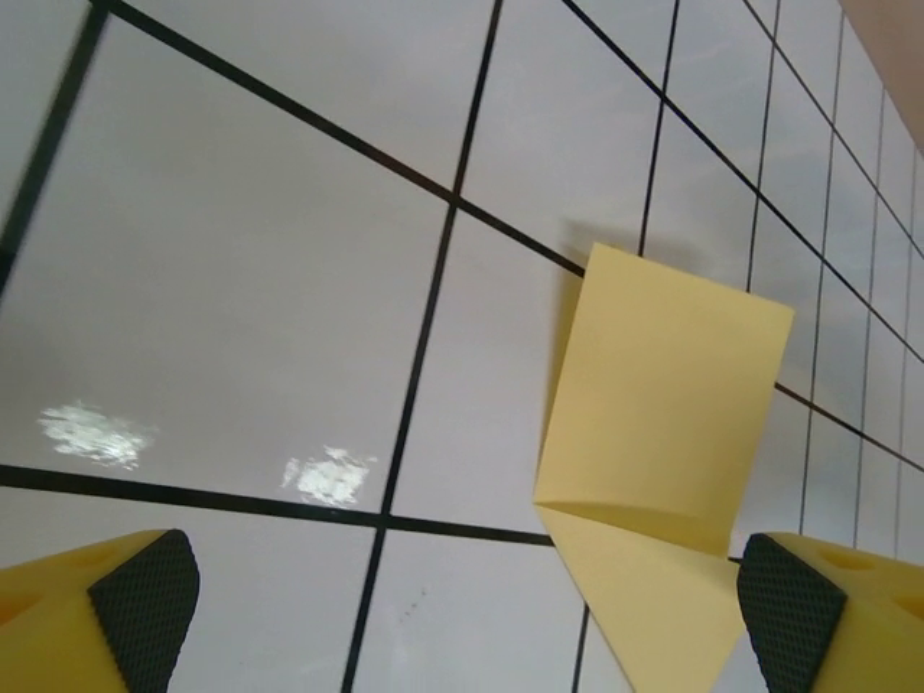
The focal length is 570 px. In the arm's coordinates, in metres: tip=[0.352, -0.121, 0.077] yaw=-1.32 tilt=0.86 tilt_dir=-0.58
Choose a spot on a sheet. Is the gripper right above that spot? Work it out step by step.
Sheet: at (657, 404)
Going straight down, the gripper lands at: (293, 498)
Offset right in the picture ~ 0.135 m
Offset up in the picture ~ 0.022 m
Picture right, in the arm's axes = (cos(yaw), sin(yaw)) = (cos(-1.32), sin(-1.32)) = (0.248, -0.969)
Picture up, in the arm's axes = (-sin(yaw), cos(yaw)) = (0.969, 0.248)
Move = offset right * picture right + offset up * picture up = 0.135 * (0.248, -0.969) + 0.022 * (0.969, 0.248) = (0.055, -0.125) m
Goal = tip + move = (0.352, -0.121) + (0.055, -0.125) = (0.407, -0.246) m
Distance to move = sqrt(0.055**2 + (-0.125)**2) = 0.137 m
Lined up (within 0.02 m)? 0.137 >= 0.02, so no
